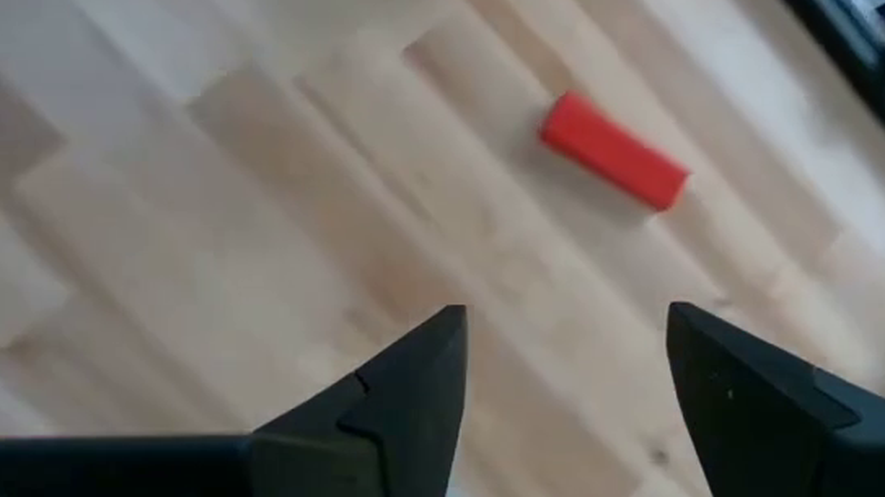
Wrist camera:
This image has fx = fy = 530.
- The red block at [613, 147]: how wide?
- 2.8 centimetres
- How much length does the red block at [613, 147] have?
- 7.9 centimetres
